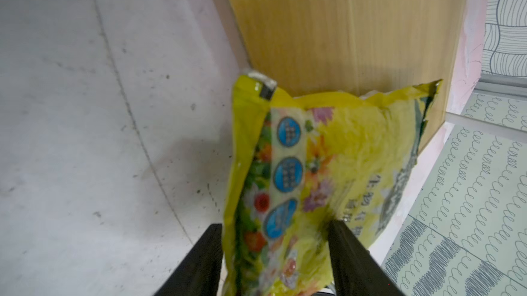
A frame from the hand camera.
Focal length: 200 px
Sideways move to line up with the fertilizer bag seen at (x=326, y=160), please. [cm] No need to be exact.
Right: 2 cm.
